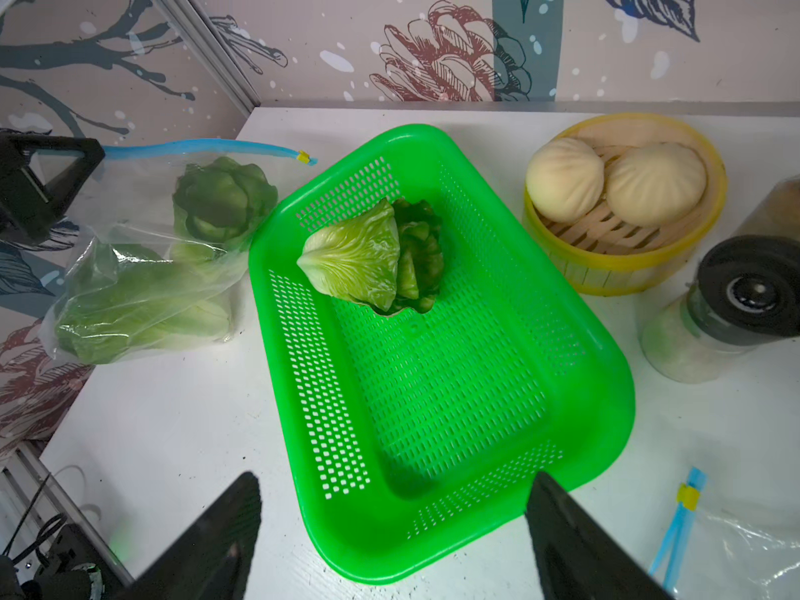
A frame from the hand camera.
Is the green basket at pixel (377,566) positioned to the left or right of the gripper in this frame? -> left
In camera terms, does the TCP go up or down to point at the green basket at pixel (377,566)? -> down
Forward distance along the approach axis, fingertips to the green basket at pixel (377,566)? -> 7.0 cm
